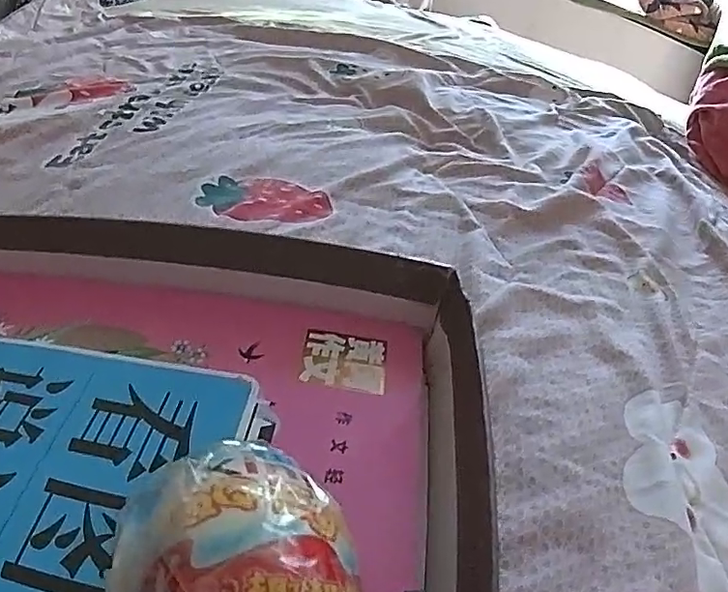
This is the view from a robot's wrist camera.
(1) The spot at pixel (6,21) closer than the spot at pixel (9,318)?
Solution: no
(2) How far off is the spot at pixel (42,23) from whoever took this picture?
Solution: approx. 0.73 m
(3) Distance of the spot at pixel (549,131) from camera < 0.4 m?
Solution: no
